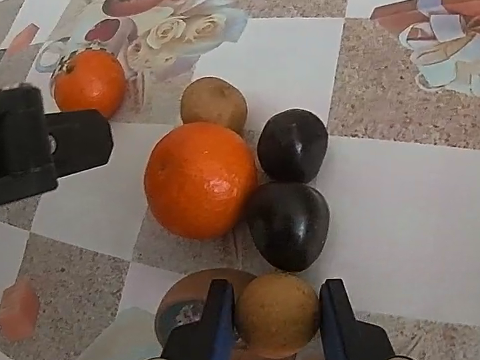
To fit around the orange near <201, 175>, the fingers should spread 0.036m.
